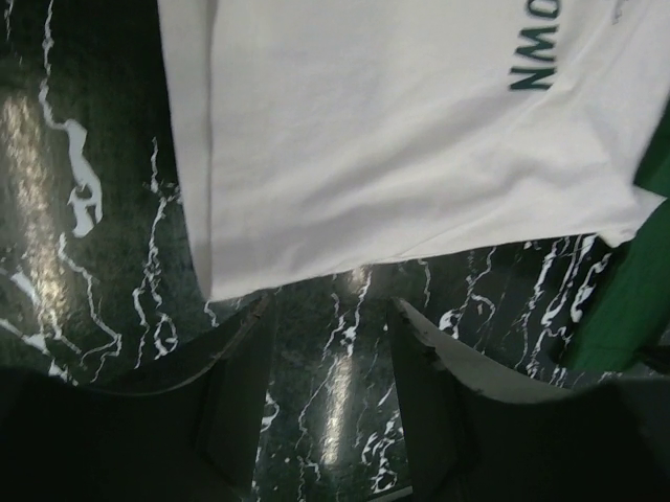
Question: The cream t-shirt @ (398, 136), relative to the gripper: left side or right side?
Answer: Right.

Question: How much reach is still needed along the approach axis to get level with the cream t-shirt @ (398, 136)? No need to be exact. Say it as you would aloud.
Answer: One hundred twenty-two millimetres.

